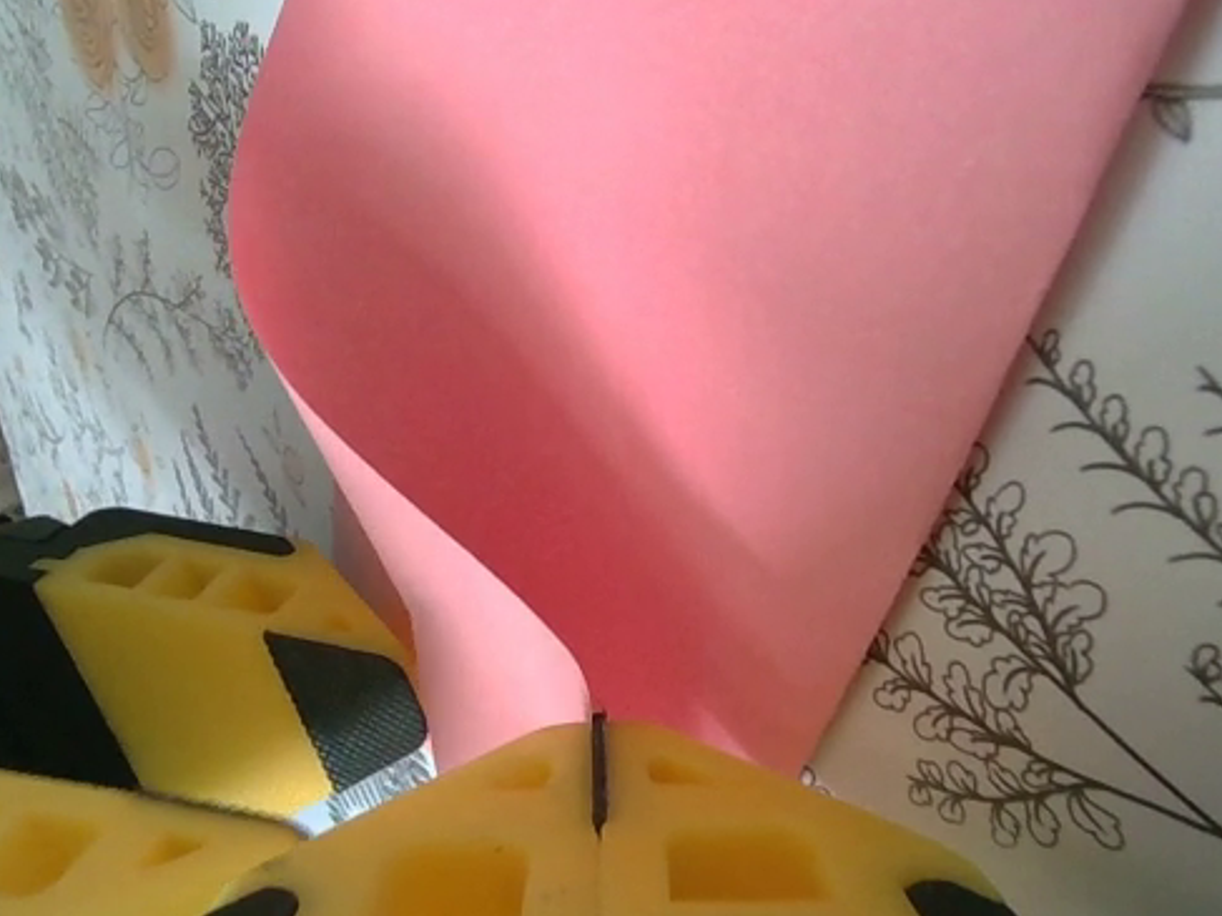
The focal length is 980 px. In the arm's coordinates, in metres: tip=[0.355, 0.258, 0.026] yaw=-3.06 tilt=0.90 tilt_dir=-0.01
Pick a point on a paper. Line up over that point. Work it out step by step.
Paper: at (781, 174)
Going straight down, the gripper lands at: (678, 724)
Offset right in the image ≈ 0.008 m
Offset up in the image ≈ 0.056 m
Image right, in the arm's axes = (cos(yaw), sin(yaw)) = (cos(-3.06), sin(-3.06)) = (-0.997, -0.082)
Image up, in the arm's axes = (-sin(yaw), cos(yaw)) = (0.082, -0.997)
Move = offset right · image right + offset up · image up = 0.008 · (-0.997, -0.082) + 0.056 · (0.082, -0.997) = (-0.003, -0.056) m
Goal = tip + move = (0.355, 0.258) + (-0.003, -0.056) = (0.352, 0.202) m
Length of the move = √((-0.003)² + (-0.056)²) = 0.056 m
Already lined up (within 0.02 m)? 0.056 ≥ 0.02, so no
